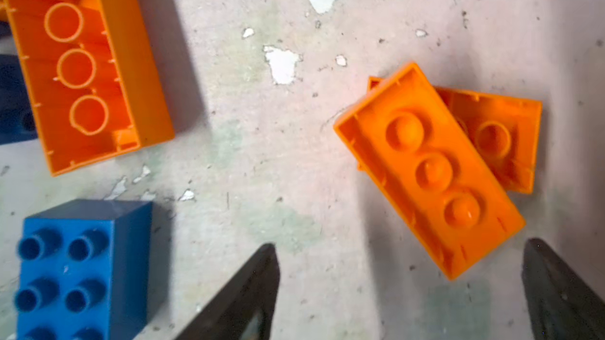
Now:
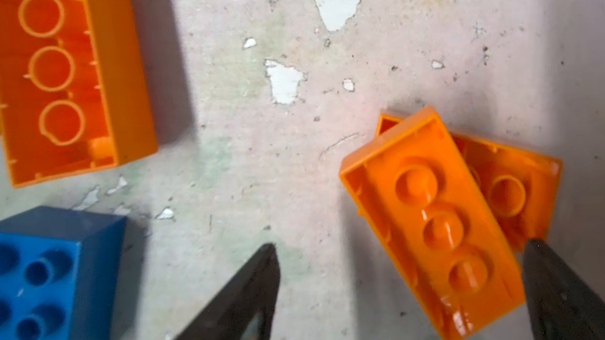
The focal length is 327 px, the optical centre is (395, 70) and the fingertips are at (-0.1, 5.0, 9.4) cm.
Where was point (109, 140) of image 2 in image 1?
[131, 127]
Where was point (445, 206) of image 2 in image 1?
[434, 150]
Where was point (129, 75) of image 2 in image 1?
[144, 70]
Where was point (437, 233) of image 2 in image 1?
[430, 178]
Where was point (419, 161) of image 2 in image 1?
[405, 110]
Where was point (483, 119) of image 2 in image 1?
[469, 79]
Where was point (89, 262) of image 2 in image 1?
[123, 239]
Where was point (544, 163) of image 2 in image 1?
[524, 107]
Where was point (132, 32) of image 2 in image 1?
[143, 32]
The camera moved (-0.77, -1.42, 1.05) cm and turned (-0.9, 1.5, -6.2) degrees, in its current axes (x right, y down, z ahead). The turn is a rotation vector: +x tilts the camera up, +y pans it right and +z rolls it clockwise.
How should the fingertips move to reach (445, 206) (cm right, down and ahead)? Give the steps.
Same point in image 1: (434, 150)
Lens distortion: small
Corrected for the turn = (434, 150) rotated by (0.9, -1.5, 6.2) degrees = (417, 148)
Shift in y = 148 - 206 = -58 px
Pixels from centre = 148 - 70 = 78 px
Depth = (focal length * move down - pixels from centre * move ahead) / shift = (327 * (-1.42) - 78 * 1.05) / (-58) = (-464.34 - 81.9) / (-58) = -546.24 / (-58) = 9.4 cm
Right of the camera ≈ 1.4 cm
Down from the camera ≈ 3.6 cm
Offset = (right, down, depth) - fingertips = (1.4, 3.6, 9.4) - (-0.1, 5.0, 9.4) = (1.5, -1.4, 0.0) cm
If I closed now, would that point be between the fingertips? maybe
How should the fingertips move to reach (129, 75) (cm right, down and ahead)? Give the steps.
Same point in image 1: (144, 70)
Lens distortion: small
Corrected for the turn = (144, 70) rotated by (0.9, -1.5, 6.2) degrees = (132, 37)
Shift in y = 37 - 75 = -38 px
Pixels from centre = 37 - 70 = -33 px
Depth = (focal length * move down - pixels from centre * move ahead) / shift = (327 * (-1.42) - (-33) * 1.05) / (-38) = (-464.34 - (-34.65)) / (-38) = -429.69 / (-38) = 11.3 cm
Right of the camera = (x - centre x) * depth / focal length = (129 - 395) * 11.3 / 327 = -9.2 cm
Down from the camera = (y - centre y) * depth / focal length = (75 - 70) * 11.3 / 327 = 0.2 cm
Offset = (right, down, depth) - fingertips = (-9.2, 0.2, 11.3) - (-0.1, 5.0, 9.4) = (-9.1, -4.8, 1.9) cm
If I closed now, would that point be between the fingertips? no
